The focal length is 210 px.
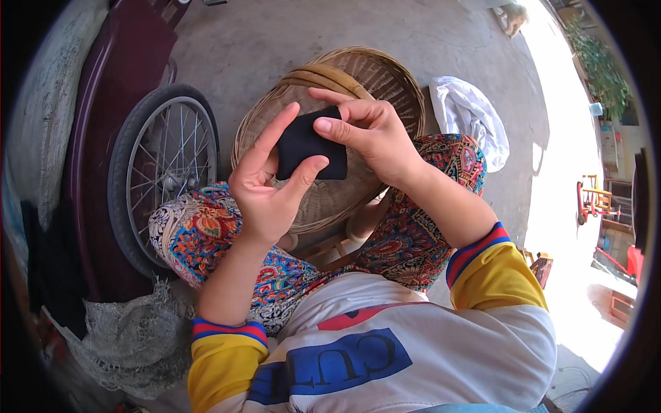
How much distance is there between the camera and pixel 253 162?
0.516 feet

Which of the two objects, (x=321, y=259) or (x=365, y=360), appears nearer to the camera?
(x=365, y=360)

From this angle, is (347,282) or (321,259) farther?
(321,259)

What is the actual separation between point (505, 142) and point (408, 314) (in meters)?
0.87

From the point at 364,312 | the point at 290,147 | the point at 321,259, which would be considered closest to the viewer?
the point at 290,147

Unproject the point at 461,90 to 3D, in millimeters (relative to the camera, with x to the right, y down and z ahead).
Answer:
(490, -406, 573)

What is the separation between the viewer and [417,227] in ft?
1.11

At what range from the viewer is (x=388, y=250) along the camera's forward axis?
38.2 cm

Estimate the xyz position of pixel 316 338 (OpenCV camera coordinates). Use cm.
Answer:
(-1.4, 18.3, 24.1)

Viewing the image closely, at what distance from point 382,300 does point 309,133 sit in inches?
11.16

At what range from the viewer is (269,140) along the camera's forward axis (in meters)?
0.15

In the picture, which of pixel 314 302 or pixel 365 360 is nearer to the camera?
pixel 365 360

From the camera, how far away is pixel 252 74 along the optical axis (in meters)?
0.63

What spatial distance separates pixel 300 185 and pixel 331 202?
43.0 cm

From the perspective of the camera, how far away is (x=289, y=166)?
17.7 cm

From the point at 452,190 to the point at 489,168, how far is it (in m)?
0.68

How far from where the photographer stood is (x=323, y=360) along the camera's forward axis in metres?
0.20

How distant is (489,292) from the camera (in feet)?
0.60

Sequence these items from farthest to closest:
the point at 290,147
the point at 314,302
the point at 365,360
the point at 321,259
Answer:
1. the point at 321,259
2. the point at 314,302
3. the point at 365,360
4. the point at 290,147

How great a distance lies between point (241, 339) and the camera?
22.0 centimetres

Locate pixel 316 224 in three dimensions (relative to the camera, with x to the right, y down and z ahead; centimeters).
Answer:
(-2.4, 5.1, 47.7)

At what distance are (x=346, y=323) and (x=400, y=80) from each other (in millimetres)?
589

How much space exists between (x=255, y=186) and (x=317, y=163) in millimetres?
57
